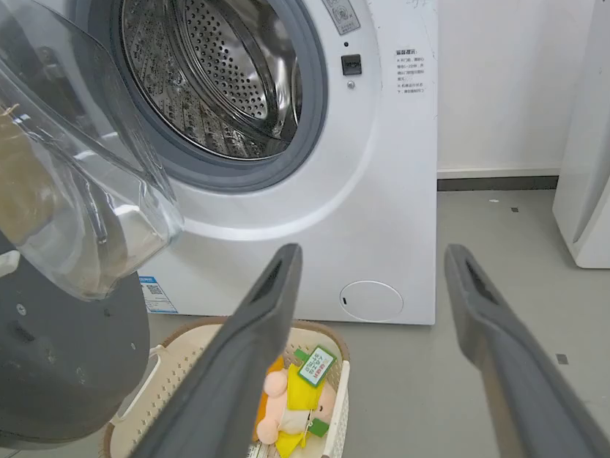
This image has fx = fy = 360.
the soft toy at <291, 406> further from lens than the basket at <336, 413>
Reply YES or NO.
YES
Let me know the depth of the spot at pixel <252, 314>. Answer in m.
Somewhere near 0.088 metres.
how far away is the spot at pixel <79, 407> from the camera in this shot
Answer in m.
I'd say 0.239 metres.
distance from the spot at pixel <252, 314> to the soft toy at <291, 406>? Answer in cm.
About 48.1 centimetres, straight-line.
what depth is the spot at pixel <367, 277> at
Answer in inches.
Looks like 23.5 inches.
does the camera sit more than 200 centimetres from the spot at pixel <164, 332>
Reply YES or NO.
NO
